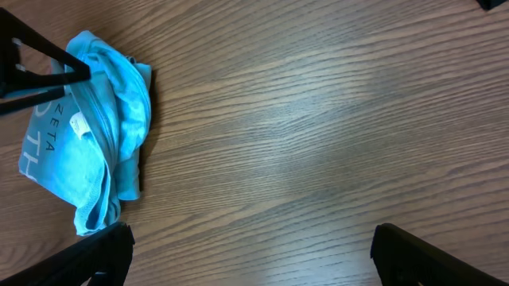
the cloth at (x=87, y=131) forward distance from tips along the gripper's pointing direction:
201 mm
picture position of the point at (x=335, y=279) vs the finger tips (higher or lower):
lower
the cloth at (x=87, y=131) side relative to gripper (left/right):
left
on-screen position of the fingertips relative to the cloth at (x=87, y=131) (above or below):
below
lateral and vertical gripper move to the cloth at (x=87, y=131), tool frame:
left: 191 mm, down: 41 mm
